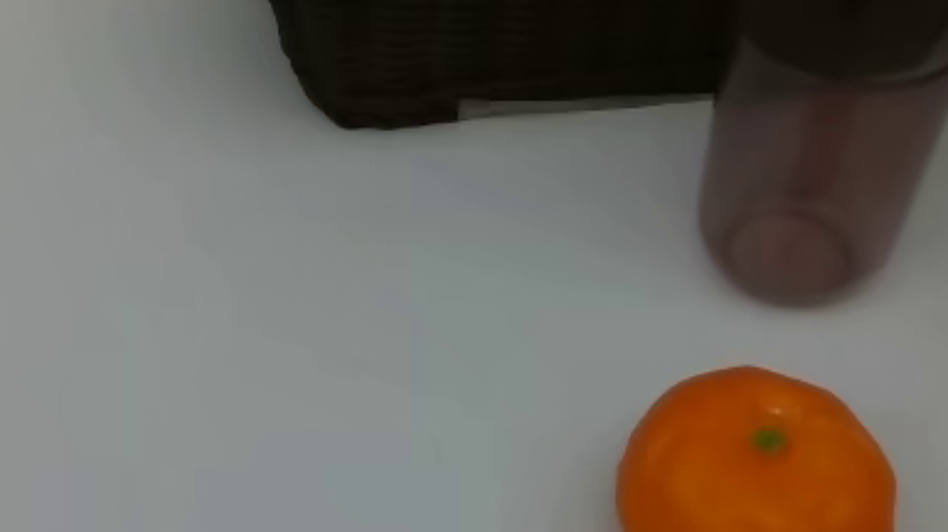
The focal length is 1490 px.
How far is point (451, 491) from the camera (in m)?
0.457
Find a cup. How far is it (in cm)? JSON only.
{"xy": [831, 116], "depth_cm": 42.9}
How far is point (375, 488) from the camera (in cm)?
45.8
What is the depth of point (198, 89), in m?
0.564
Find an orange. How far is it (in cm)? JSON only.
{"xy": [757, 503], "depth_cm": 39.2}
